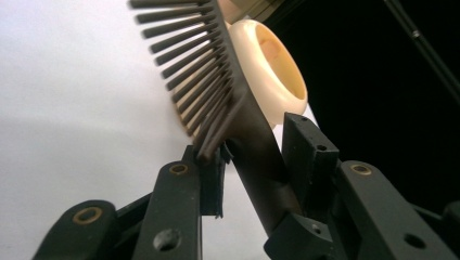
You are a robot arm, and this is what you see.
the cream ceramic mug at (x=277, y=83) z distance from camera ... 18 cm
